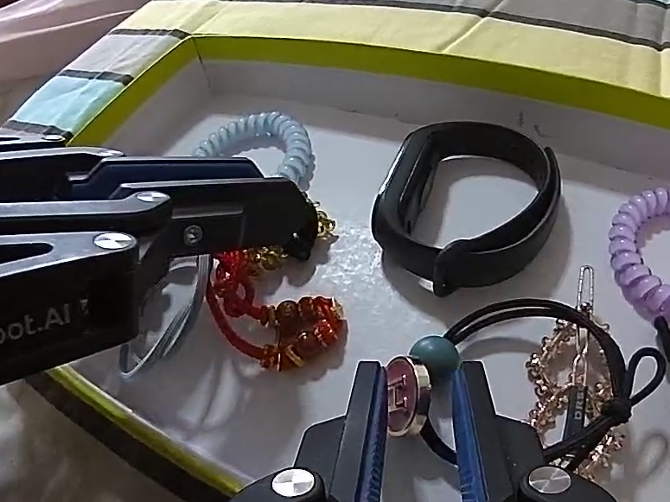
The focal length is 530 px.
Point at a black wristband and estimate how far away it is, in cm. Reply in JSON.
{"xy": [479, 261], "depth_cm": 14.6}
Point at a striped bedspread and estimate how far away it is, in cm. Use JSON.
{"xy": [18, 472], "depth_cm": 12.9}
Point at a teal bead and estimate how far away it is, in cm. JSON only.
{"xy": [430, 351], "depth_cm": 13.1}
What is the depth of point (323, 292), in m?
0.162
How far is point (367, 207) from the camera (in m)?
0.182
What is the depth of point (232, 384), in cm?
14.5
